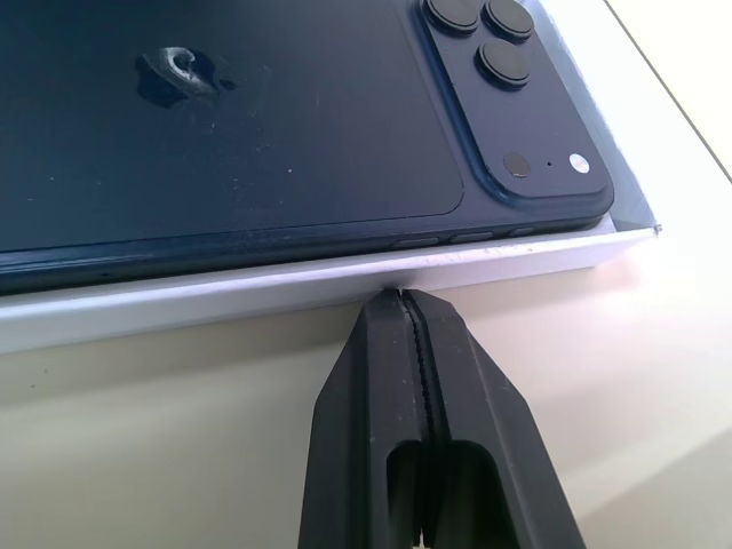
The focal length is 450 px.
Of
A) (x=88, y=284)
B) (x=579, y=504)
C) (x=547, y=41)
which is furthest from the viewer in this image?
(x=547, y=41)

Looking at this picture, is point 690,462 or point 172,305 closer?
point 172,305

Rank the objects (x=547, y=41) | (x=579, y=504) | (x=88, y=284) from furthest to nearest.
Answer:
(x=547, y=41), (x=579, y=504), (x=88, y=284)

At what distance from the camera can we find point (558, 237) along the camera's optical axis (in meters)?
0.110

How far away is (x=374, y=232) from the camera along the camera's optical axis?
86 mm

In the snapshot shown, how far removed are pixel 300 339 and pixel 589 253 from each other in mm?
77

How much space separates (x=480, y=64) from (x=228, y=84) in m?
0.067

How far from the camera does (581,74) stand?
5.49 inches

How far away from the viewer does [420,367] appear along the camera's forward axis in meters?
0.069

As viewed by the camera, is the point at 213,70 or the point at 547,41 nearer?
the point at 213,70

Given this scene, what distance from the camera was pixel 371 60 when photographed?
107 mm

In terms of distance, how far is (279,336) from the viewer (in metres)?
0.093

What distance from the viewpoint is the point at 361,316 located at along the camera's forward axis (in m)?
0.078

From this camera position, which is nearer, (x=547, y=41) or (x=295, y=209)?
(x=295, y=209)

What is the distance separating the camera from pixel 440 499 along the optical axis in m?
0.061

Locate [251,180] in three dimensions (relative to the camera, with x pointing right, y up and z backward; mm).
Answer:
(-20, 17, -81)

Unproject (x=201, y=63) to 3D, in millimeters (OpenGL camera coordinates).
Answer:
(-31, 42, -89)

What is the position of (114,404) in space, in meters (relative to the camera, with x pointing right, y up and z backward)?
(-0.046, -0.025, -0.085)

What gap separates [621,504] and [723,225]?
121mm

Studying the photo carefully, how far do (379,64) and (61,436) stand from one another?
102 millimetres

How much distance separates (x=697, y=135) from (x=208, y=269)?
20.9 centimetres

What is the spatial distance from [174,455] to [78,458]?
0.016 metres

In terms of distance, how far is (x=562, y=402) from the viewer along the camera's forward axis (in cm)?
11.3
